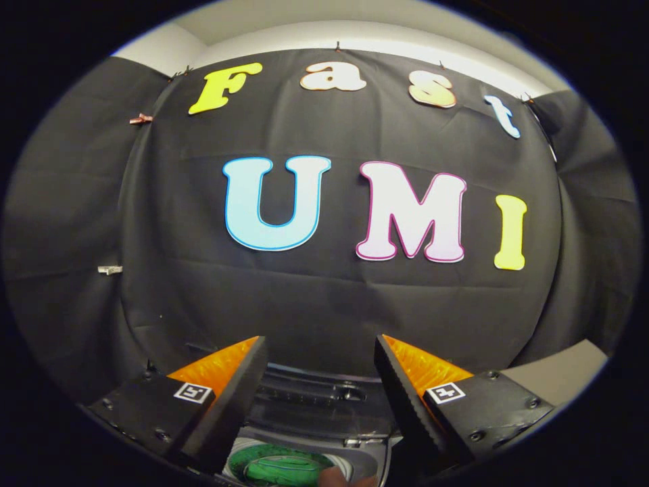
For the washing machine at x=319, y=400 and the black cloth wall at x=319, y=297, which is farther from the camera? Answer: The black cloth wall
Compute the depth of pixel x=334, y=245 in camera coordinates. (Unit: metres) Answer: ~0.624 m
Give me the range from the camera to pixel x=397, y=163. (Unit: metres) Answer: ~0.612 m
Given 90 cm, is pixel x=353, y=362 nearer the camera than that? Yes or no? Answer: Yes
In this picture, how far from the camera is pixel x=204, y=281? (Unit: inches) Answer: ~25.1 in
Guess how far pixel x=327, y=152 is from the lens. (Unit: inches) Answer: ~24.3 in
